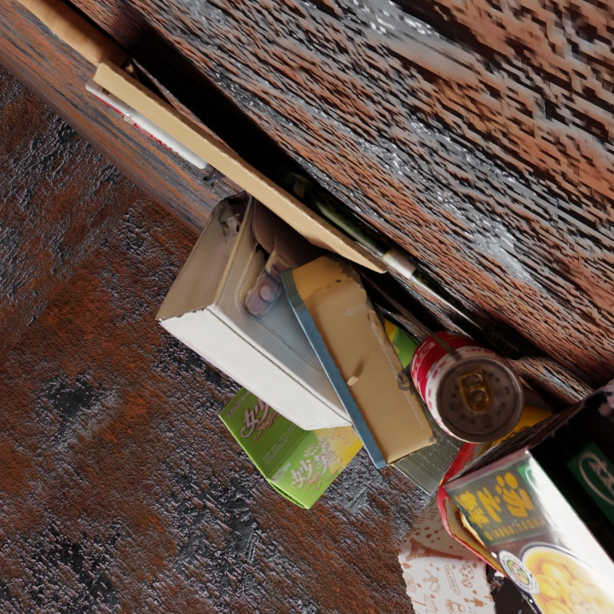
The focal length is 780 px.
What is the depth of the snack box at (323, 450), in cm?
86.3
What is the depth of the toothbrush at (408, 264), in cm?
45.8
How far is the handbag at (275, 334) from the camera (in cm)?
71.5
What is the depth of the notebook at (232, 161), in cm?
52.8
